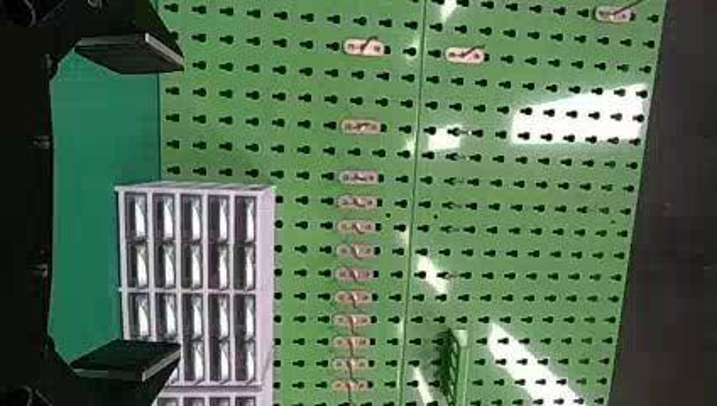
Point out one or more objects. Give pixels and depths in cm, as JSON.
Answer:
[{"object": "slotted green holder", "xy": [457, 362], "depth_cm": 73.8}]

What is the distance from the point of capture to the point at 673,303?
905mm

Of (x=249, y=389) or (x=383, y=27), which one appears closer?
(x=249, y=389)

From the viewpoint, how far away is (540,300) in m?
0.797

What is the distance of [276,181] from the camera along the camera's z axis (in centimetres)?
72.0

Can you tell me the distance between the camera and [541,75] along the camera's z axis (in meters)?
0.735

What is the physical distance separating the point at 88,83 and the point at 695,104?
119.4cm

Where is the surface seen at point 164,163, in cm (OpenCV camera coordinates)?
(-37.2, -8.2, 70.0)

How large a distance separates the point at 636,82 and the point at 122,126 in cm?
97.6

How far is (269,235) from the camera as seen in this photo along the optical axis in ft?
2.202

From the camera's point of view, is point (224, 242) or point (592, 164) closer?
point (224, 242)

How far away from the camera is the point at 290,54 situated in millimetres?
692

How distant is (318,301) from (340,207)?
0.667 feet

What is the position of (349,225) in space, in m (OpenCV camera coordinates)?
(-0.017, 0.041, 0.742)

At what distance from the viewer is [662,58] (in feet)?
2.655

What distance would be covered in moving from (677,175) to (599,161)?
0.855ft

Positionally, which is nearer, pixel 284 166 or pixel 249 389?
pixel 249 389

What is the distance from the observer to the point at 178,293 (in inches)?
22.77
